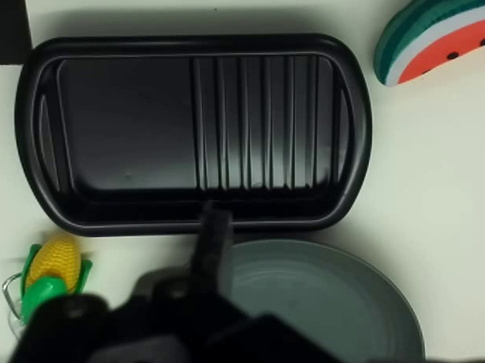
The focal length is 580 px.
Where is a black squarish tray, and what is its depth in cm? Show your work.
Location: (191, 132)
Edges: (16, 138), (371, 132)
Apparent span = √((371 − 16)² + (138 − 132)²) = 355 px
True span ≈ 25.8 cm
Distance from the camera = focal length × true span / apparent span = 580 × 25.8 / 355 = 42.2 cm
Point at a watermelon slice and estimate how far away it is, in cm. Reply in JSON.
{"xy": [471, 27], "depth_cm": 38.5}
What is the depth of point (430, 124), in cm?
45.2
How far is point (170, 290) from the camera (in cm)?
11.4
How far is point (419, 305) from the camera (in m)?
0.513
